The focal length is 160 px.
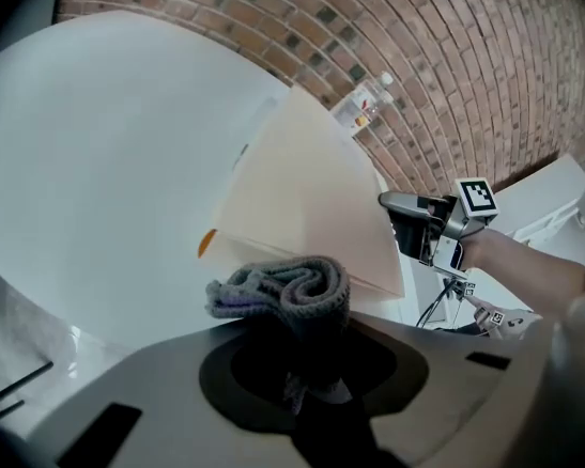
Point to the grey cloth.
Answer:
(290, 290)

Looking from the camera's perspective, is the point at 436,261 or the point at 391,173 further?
the point at 391,173

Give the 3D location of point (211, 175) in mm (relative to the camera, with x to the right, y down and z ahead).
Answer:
(-88, -62, 162)

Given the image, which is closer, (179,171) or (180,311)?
(180,311)

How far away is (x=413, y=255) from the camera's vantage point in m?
0.241

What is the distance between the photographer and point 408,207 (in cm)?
20.9

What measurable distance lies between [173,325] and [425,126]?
2.665 feet

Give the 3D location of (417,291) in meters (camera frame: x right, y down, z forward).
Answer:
(0.732, 0.346, 0.764)

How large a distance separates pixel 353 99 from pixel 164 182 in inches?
18.77

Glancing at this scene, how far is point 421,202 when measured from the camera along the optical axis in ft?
0.644

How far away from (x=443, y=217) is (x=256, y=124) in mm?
330

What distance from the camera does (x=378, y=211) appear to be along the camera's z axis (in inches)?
9.00

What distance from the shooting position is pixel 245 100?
24.3cm

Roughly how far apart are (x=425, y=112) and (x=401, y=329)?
70.3 cm

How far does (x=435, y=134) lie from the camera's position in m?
0.426

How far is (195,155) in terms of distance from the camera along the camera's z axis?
6.18 inches

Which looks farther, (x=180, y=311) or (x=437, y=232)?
(x=437, y=232)

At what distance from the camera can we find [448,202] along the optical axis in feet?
0.569
